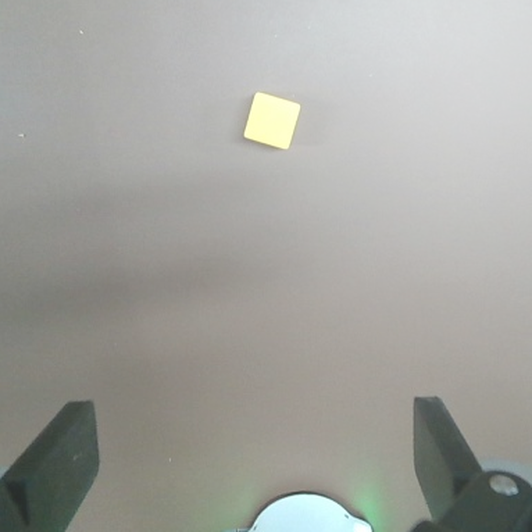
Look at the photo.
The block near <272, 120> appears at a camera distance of 58.9 cm.
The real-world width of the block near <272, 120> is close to 5.5 cm.
